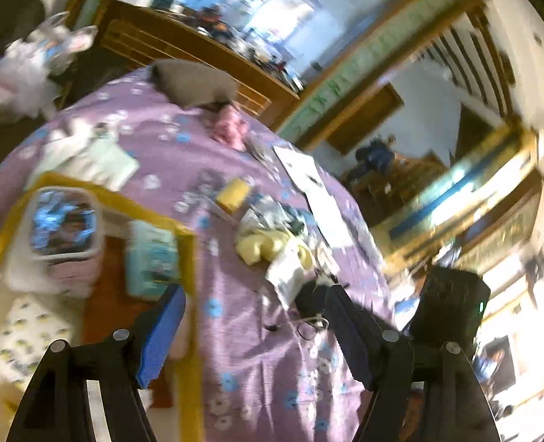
The distance of the surface at x=427, y=126 from the surface at x=266, y=65 is about 4.74 m.
The surface at x=427, y=126 appears at a camera distance of 4.05 m.
The distance from the camera to the surface at x=266, y=65 is 1.00 m.
Between the surface at x=436, y=153 and the surface at x=182, y=399, the one lying at greater depth is the surface at x=436, y=153.
The distance separating the surface at x=335, y=199 and the surface at x=436, y=153 is roughly 5.18 m.
The z-distance from the camera to the surface at x=387, y=181 is 3.39 m.
Looking through the camera, the surface at x=335, y=199 is about 0.75 m away.
From the lens, the surface at x=452, y=260 is about 2.27 m away.
